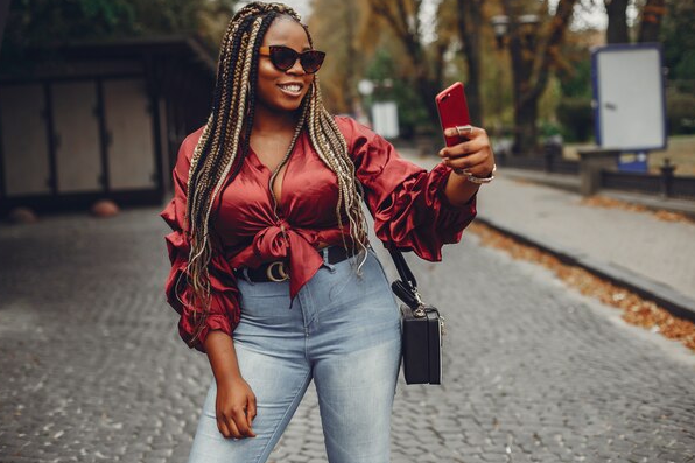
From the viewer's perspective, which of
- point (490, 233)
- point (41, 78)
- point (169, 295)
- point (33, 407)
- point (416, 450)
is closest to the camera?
point (169, 295)

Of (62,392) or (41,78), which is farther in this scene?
(41,78)

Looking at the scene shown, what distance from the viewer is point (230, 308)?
8.10ft

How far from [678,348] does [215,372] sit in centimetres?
505

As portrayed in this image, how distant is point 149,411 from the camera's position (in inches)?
205

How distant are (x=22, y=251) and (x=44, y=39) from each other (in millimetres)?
4063

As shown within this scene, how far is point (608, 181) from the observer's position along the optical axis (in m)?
17.1

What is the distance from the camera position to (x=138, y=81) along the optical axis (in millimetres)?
19060

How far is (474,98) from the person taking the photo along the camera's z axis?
2878 cm

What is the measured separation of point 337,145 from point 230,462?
0.96 m

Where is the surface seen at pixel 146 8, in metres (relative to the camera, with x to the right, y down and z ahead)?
(-5.27, -5.84, 22.35)

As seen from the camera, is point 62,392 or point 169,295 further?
point 62,392

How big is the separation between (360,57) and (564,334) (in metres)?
56.1

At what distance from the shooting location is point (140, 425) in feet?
16.3

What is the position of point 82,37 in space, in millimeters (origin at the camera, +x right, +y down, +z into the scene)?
(-5489, -4005, 17637)

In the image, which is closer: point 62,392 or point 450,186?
point 450,186

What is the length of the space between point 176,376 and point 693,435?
3.35 meters

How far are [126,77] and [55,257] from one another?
25.8ft

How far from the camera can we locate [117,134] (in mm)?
19032

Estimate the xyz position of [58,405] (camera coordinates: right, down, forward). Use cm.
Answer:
(-182, 109, 537)

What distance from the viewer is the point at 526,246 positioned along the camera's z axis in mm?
12310

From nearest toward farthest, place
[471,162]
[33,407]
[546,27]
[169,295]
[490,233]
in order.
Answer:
1. [471,162]
2. [169,295]
3. [33,407]
4. [490,233]
5. [546,27]

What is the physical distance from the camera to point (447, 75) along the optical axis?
56.2 meters
